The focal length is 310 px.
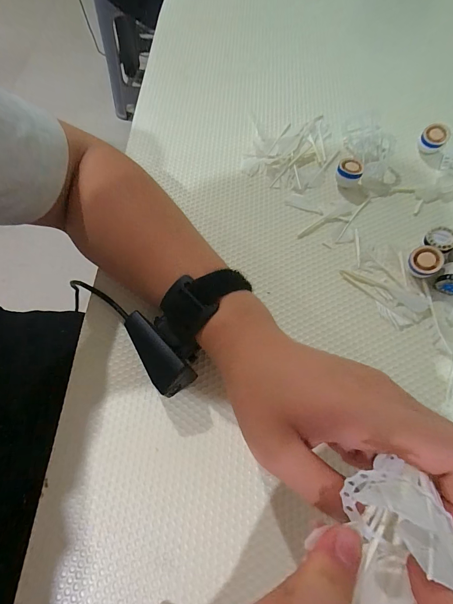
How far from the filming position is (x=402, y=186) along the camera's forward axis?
35.5 centimetres

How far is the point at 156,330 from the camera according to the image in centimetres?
24.7

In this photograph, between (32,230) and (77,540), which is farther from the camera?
(32,230)

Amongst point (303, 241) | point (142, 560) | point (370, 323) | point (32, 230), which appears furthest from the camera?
point (32, 230)

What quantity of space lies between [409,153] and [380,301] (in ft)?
0.637

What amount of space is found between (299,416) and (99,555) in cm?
18.4

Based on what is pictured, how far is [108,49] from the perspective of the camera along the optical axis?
4.012 ft

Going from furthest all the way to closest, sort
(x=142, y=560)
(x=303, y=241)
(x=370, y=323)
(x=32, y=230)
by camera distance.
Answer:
(x=32, y=230)
(x=303, y=241)
(x=370, y=323)
(x=142, y=560)

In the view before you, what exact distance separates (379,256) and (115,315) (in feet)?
0.865

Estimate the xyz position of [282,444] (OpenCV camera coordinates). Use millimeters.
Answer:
(29, 75, 166)

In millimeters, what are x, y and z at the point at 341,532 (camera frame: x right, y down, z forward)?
(46, 94, 129)

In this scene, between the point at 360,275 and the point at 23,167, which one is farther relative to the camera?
the point at 360,275

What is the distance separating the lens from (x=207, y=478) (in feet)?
0.782

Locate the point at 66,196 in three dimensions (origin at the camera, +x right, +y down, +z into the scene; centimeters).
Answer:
(-15.2, -10.0, 28.9)

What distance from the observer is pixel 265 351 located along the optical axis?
0.194m

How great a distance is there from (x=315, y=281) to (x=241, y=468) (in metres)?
0.179

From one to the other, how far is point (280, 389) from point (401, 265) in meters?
0.212

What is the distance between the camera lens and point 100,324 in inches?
11.29

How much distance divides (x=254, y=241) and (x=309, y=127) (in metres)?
0.174

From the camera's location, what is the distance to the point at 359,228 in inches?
13.07

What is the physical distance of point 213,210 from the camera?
1.141 feet

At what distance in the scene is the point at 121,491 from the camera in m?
0.233

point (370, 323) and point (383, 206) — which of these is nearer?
point (370, 323)
